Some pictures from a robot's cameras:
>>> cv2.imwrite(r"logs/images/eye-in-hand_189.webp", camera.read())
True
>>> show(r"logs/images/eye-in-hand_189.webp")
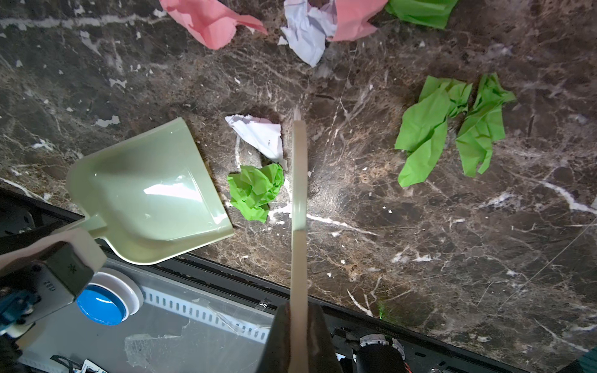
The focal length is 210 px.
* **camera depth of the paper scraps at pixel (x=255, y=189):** 20.8 centimetres.
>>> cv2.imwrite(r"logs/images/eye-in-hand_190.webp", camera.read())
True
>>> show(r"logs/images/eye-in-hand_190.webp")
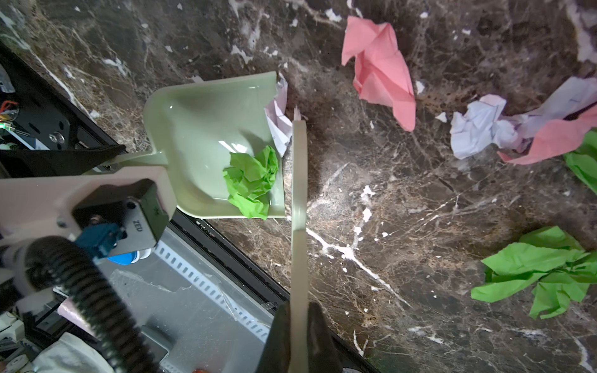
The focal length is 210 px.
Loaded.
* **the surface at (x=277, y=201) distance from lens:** 23.0 centimetres.
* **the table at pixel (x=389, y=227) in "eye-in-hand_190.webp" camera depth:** 21.5 centimetres.
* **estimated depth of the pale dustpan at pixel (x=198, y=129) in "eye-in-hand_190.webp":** 20.8 centimetres.
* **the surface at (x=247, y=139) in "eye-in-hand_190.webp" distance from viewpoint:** 20.8 centimetres.
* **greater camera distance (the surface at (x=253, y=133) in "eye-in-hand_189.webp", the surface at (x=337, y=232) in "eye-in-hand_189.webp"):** The surface at (x=337, y=232) in "eye-in-hand_189.webp".
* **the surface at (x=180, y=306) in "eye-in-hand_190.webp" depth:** 37.6 centimetres.
